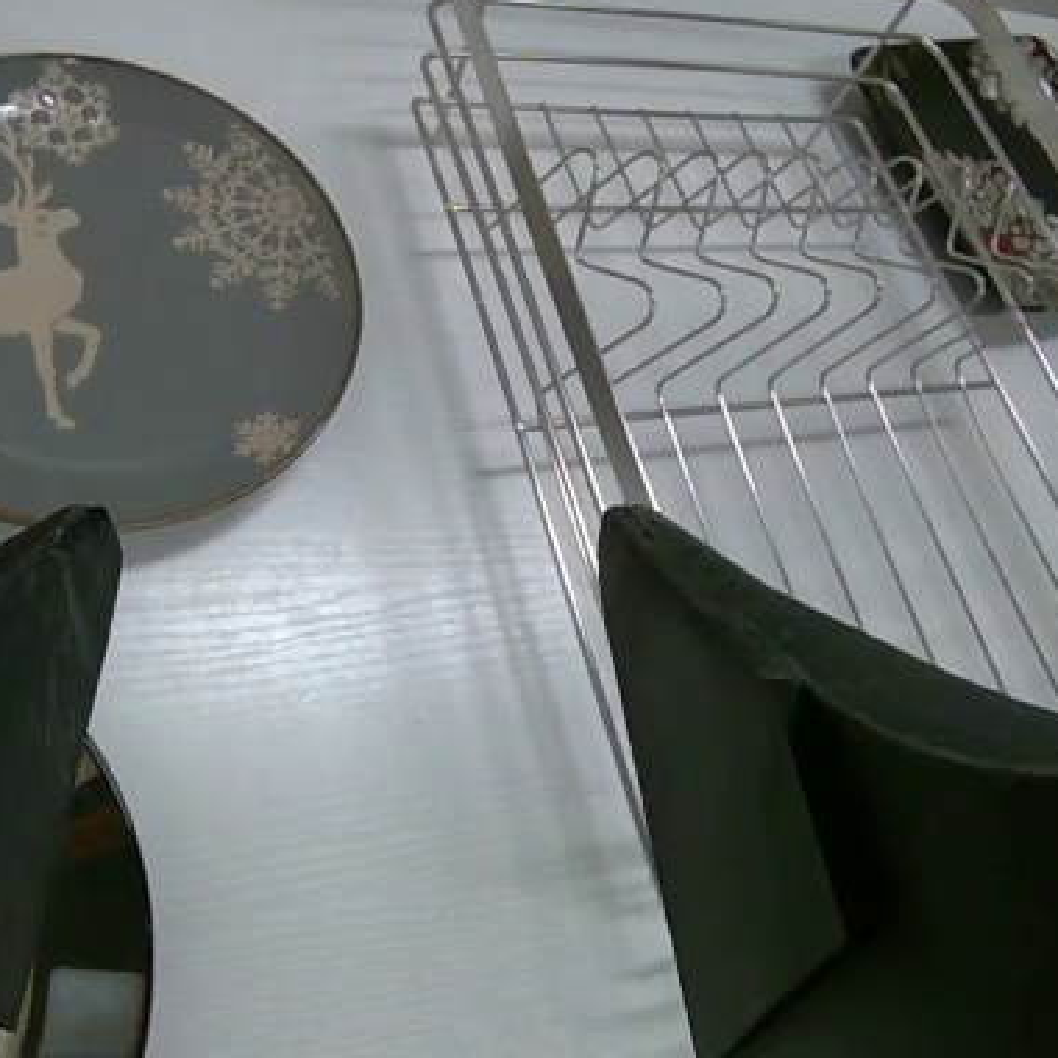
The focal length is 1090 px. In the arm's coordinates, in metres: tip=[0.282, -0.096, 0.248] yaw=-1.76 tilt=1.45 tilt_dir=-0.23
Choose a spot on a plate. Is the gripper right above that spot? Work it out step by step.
Plate: at (68, 285)
Where the gripper would land: (143, 832)
Offset right in the picture ≈ -0.052 m
Offset up in the picture ≈ 0.194 m
Picture right, in the arm's axes = (cos(yaw), sin(yaw)) = (cos(-1.76), sin(-1.76)) = (-0.188, -0.982)
Picture up, in the arm's axes = (-sin(yaw), cos(yaw)) = (0.982, -0.188)
Move = offset right · picture right + offset up · picture up = -0.052 · (-0.188, -0.982) + 0.194 · (0.982, -0.188) = (0.200, 0.015) m
Goal = tip + move = (0.282, -0.096) + (0.200, 0.015) = (0.482, -0.081) m
Length of the move = √(0.200² + 0.015²) = 0.201 m
Lined up (within 0.02 m)? 0.201 ≥ 0.02, so no
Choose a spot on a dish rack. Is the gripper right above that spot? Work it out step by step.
Dish rack: at (755, 335)
Where the gripper would land: (143, 832)
Offset right in the picture ≈ 0.268 m
Offset up in the picture ≈ 0.244 m
Picture right, in the arm's axes = (cos(yaw), sin(yaw)) = (cos(-1.76), sin(-1.76)) = (-0.188, -0.982)
Picture up, in the arm's axes = (-sin(yaw), cos(yaw)) = (0.982, -0.188)
Move = offset right · picture right + offset up · picture up = 0.268 · (-0.188, -0.982) + 0.244 · (0.982, -0.188) = (0.189, -0.309) m
Goal = tip + move = (0.282, -0.096) + (0.189, -0.309) = (0.471, -0.405) m
Length of the move = √(0.189² + (-0.309)²) = 0.362 m
Lined up (within 0.02 m)? 0.362 ≥ 0.02, so no
